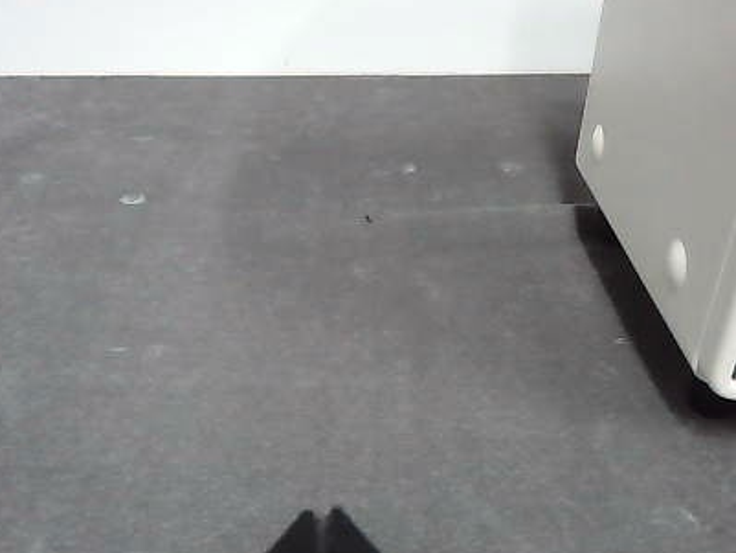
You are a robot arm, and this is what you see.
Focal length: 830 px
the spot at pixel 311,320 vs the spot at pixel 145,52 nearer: spot at pixel 311,320
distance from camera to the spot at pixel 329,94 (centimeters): 68
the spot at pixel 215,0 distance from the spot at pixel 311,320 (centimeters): 40
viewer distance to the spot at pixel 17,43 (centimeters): 69
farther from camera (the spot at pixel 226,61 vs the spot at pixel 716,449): spot at pixel 226,61
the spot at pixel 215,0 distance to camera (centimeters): 69
